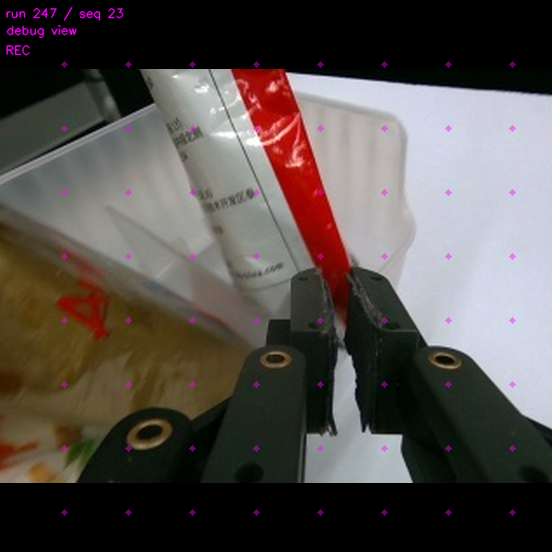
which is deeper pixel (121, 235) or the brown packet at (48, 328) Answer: pixel (121, 235)
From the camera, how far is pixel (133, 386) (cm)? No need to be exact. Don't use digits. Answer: ten centimetres
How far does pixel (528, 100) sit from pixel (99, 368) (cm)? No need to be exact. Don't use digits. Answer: forty-one centimetres
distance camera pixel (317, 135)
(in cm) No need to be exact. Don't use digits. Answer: nineteen centimetres
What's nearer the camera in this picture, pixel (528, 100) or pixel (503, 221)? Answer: pixel (503, 221)
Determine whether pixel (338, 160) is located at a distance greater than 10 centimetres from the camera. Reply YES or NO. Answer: YES
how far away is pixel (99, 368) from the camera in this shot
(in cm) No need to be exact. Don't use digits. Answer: nine centimetres
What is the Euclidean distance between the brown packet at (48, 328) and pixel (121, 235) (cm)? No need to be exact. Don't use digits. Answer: fourteen centimetres
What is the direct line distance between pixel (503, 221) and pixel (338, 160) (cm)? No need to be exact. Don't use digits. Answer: thirteen centimetres
